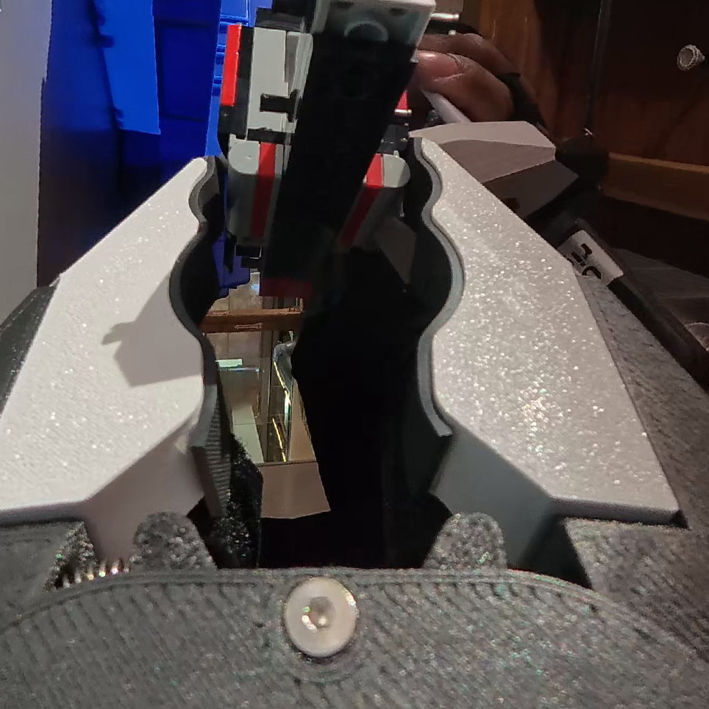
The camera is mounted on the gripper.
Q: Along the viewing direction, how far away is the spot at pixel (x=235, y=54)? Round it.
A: About 5 in.
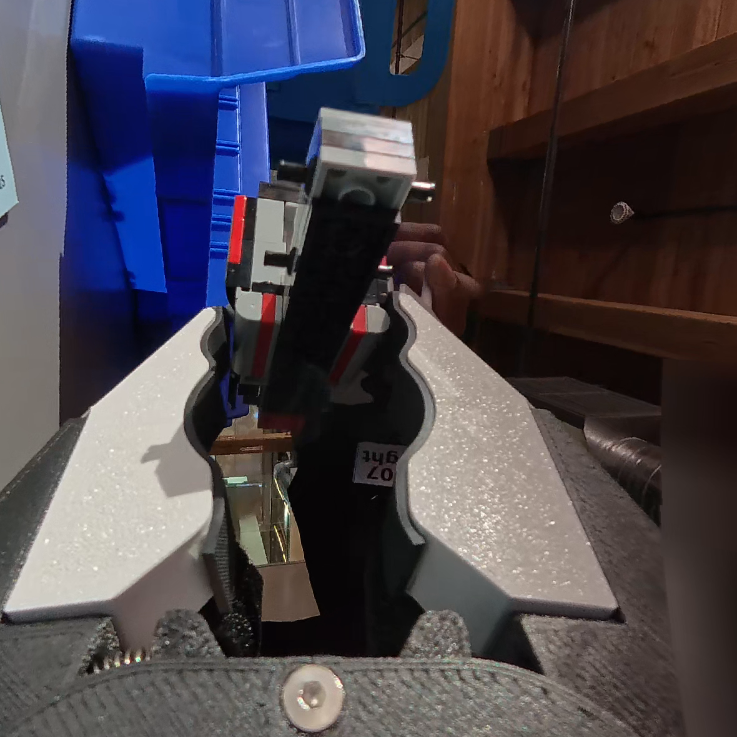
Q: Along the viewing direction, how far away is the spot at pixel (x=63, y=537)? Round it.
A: About 3 in.
